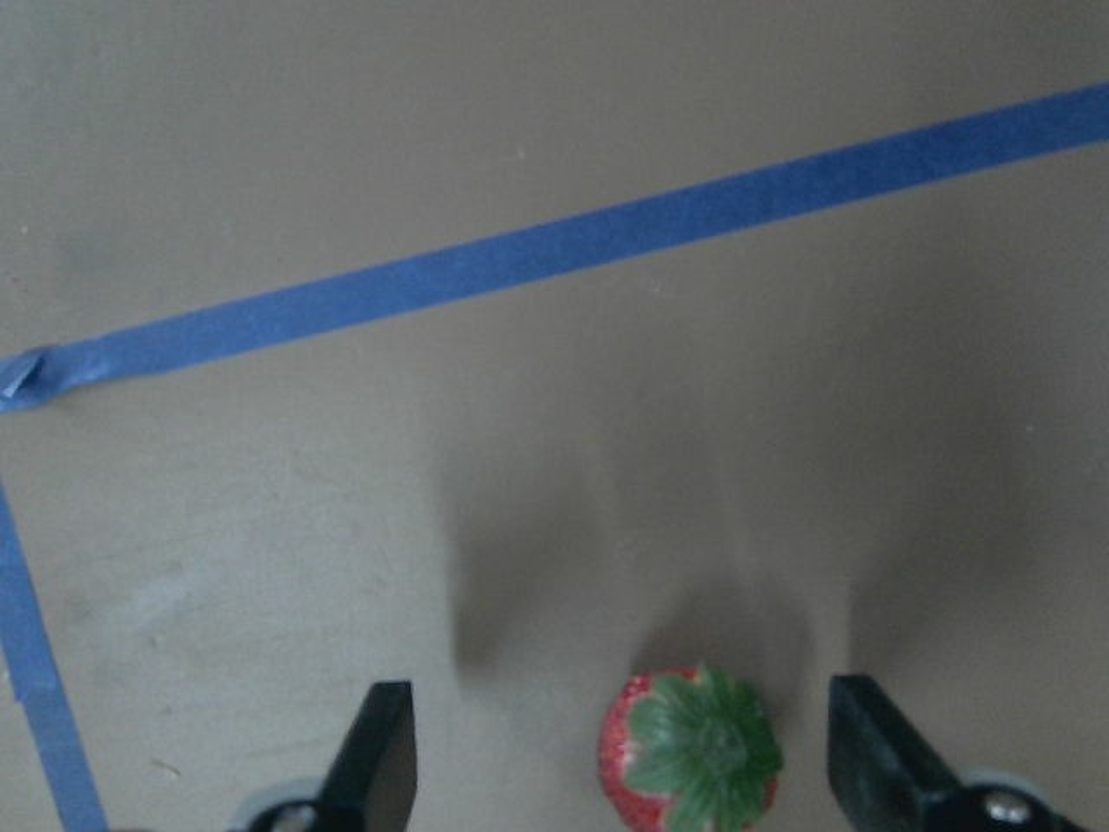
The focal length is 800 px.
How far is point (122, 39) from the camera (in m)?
0.152
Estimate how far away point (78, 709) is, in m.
0.168
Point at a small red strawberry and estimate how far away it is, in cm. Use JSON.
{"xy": [687, 753], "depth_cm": 13.6}
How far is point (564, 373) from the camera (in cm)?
15.5
